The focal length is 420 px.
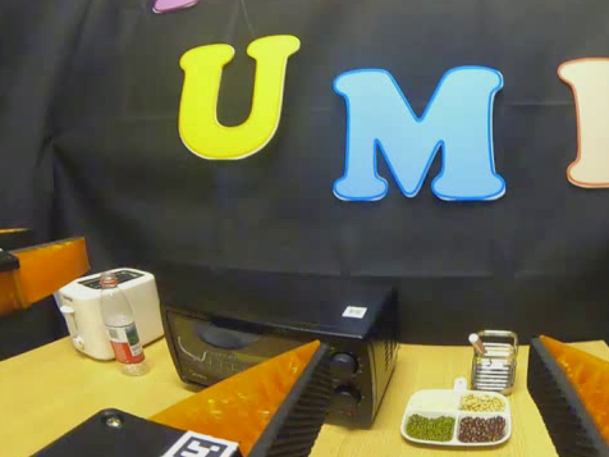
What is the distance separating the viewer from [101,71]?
3.497 ft

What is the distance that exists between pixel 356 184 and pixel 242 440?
2.455 feet

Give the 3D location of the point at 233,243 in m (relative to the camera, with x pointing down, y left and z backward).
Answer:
(0.043, 0.168, -0.957)

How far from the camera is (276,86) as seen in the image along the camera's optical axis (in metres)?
0.86

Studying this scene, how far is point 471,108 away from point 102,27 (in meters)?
1.16

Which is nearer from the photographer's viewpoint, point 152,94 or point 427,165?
point 427,165

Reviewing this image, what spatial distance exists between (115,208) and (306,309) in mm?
733

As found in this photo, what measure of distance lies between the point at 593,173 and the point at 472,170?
0.24 m

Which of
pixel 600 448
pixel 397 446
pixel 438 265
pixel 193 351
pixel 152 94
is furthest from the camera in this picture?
pixel 152 94

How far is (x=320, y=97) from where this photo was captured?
0.82m

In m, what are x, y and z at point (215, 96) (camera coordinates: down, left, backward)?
(-0.341, 0.227, -0.927)

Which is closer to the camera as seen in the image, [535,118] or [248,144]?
[535,118]

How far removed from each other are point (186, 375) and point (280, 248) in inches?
15.23

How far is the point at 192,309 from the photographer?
0.62 metres

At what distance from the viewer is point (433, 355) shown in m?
0.77

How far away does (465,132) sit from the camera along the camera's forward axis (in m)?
0.71

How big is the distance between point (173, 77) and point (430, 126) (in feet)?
2.21

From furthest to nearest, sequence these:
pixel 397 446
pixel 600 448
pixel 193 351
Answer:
1. pixel 193 351
2. pixel 397 446
3. pixel 600 448

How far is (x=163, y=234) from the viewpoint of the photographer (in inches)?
40.64

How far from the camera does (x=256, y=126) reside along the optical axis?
889 millimetres

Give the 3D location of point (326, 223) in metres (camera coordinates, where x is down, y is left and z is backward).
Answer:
(-0.012, -0.046, -0.856)

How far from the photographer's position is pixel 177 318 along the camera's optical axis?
2.041 ft

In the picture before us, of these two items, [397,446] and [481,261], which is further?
[481,261]
